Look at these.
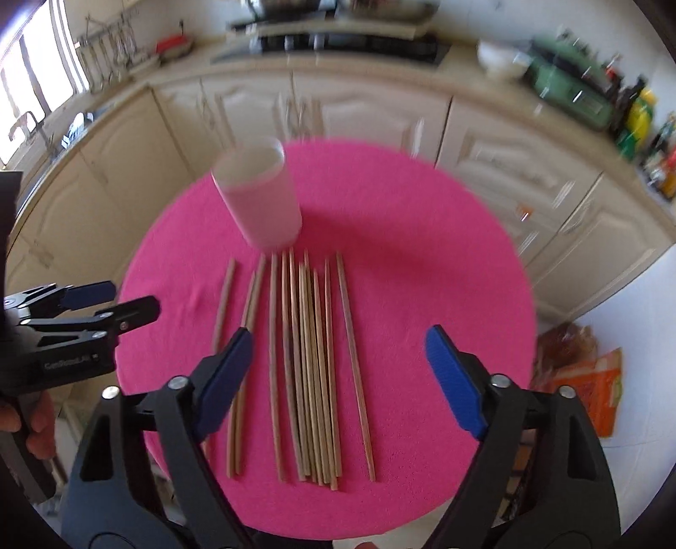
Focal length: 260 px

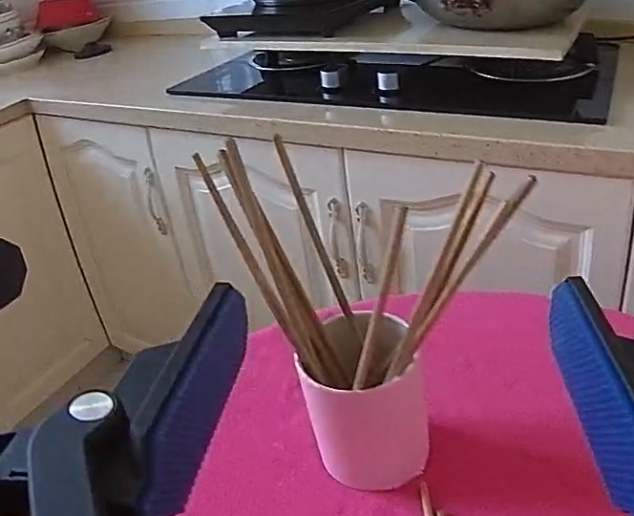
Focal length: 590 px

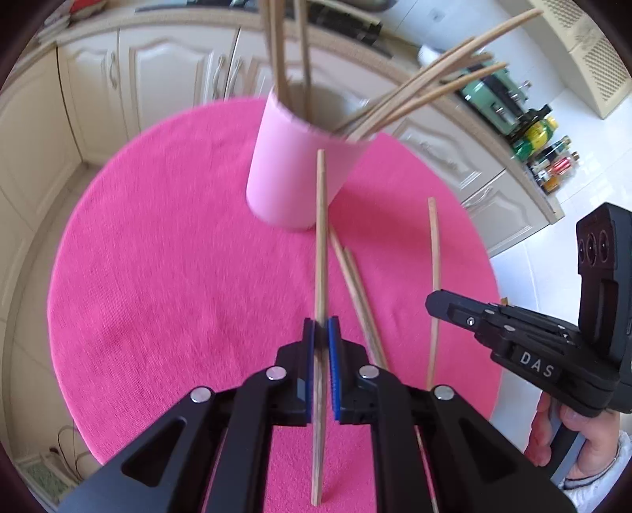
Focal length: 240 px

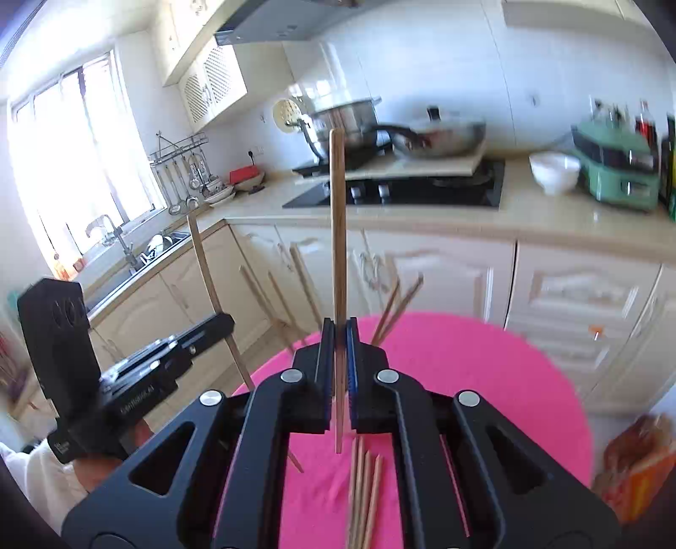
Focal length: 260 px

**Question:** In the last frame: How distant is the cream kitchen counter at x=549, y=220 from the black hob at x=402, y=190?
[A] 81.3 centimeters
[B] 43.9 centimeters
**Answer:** [B] 43.9 centimeters

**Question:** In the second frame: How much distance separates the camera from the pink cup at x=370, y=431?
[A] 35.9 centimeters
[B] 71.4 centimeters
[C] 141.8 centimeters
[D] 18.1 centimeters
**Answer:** [A] 35.9 centimeters

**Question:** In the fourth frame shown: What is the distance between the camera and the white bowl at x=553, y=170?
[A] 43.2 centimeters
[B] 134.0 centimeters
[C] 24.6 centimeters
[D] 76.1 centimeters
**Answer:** [A] 43.2 centimeters

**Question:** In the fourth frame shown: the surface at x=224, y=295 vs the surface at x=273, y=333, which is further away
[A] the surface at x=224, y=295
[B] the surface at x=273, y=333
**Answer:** [B] the surface at x=273, y=333

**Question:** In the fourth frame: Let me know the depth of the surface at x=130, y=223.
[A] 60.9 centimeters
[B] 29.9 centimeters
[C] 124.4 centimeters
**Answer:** [C] 124.4 centimeters

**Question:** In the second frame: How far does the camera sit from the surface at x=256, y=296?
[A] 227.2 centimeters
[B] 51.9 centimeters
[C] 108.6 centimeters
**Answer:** [C] 108.6 centimeters

